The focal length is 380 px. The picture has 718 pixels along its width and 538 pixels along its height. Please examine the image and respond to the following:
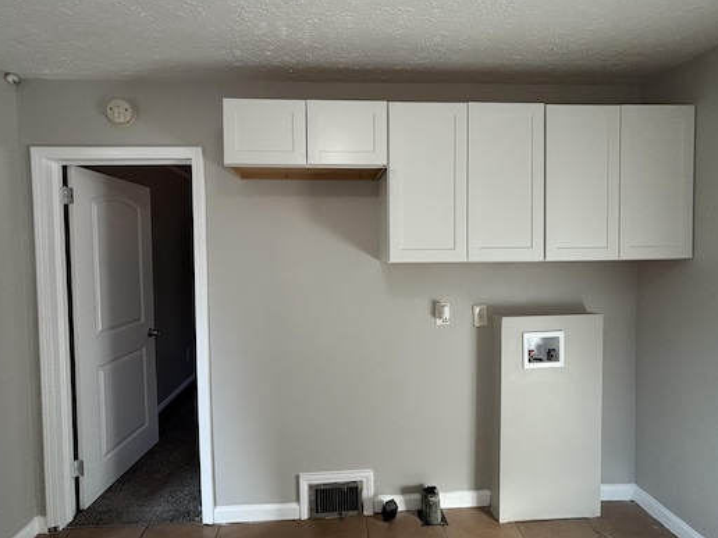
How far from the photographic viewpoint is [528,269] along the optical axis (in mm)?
2160

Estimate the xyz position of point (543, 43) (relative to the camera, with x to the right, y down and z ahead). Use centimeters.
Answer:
(81, -100, 167)

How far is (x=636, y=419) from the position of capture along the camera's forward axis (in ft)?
7.43

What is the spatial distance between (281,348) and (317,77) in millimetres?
1467

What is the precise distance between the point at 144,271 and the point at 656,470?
11.3ft

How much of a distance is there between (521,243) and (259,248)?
1.33m

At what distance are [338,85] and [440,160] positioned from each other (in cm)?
74

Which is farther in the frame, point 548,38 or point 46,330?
point 46,330

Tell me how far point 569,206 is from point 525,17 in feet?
2.80

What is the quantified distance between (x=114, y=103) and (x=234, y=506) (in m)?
2.24

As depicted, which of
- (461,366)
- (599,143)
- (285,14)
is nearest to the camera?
(285,14)

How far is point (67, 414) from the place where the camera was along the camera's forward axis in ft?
6.69

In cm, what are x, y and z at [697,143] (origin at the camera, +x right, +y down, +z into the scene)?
(163, -61, 186)

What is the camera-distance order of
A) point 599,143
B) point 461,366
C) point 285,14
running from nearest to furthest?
1. point 285,14
2. point 599,143
3. point 461,366

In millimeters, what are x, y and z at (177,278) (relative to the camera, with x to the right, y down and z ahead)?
(-1900, 100, 3875)

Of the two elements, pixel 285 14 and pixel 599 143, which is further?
pixel 599 143

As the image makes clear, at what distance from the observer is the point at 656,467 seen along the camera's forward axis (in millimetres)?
2144

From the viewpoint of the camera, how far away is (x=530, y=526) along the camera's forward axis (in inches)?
81.7

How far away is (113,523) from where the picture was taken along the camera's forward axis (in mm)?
2058

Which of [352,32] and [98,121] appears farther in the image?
[98,121]

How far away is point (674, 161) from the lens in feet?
6.13

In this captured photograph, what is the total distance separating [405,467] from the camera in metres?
2.17

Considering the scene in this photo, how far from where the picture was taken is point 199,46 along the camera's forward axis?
162cm
